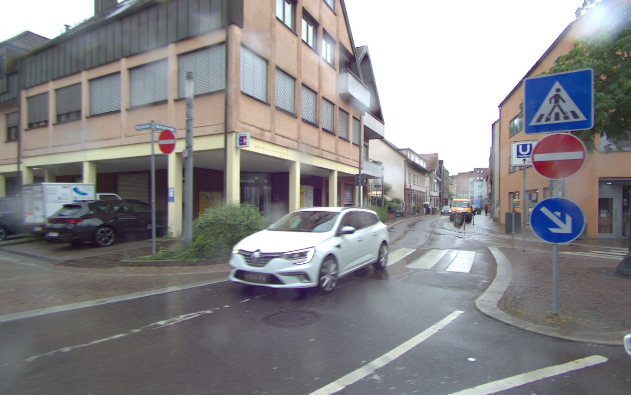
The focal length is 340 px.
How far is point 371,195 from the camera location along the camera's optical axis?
34.9 metres

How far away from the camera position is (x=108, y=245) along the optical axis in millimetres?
10586

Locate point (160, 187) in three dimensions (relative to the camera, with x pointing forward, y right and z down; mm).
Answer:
(18113, -8357, -498)

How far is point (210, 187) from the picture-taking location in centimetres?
1812

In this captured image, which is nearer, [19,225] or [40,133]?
[19,225]

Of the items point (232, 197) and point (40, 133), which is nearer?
point (232, 197)

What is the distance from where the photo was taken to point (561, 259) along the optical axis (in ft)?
30.0

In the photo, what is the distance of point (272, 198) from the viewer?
64.6 feet

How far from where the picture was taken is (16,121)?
19784mm

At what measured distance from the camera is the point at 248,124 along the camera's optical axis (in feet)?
37.6

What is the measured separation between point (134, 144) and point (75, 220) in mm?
3908

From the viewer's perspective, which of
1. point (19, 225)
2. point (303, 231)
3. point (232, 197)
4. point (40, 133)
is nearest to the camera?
point (303, 231)

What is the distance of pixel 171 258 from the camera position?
8017 mm

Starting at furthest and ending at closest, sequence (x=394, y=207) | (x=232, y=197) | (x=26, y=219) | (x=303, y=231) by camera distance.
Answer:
(x=394, y=207)
(x=26, y=219)
(x=232, y=197)
(x=303, y=231)

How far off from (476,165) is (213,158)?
11.5 m

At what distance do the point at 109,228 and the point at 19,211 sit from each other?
190 inches

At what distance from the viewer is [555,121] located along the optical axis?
4465 mm

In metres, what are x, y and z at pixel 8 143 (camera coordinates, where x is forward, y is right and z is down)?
(20.14, -18.38, -3.07)

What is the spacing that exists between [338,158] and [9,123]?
19.9m

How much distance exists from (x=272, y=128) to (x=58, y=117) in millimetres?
11106

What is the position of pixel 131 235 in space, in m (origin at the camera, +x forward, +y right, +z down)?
(12.76, -7.00, 1.37)

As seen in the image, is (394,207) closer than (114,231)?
No

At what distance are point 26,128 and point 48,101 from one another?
2457 mm
